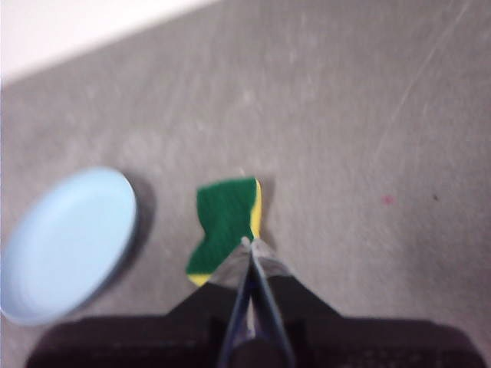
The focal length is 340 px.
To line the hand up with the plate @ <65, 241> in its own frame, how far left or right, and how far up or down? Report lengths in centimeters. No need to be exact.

left: 23; down: 16

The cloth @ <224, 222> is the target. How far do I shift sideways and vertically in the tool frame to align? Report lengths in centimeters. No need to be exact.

left: 3; down: 8

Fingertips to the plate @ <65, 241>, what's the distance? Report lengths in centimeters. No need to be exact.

39

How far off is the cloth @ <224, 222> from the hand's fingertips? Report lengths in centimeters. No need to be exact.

19

